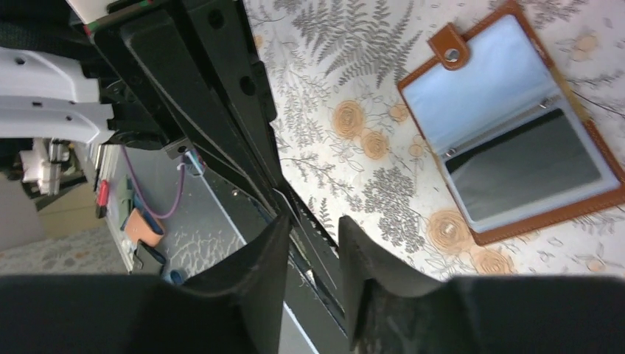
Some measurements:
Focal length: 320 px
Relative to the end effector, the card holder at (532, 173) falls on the right.
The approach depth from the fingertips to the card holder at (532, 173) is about 6.6 cm.
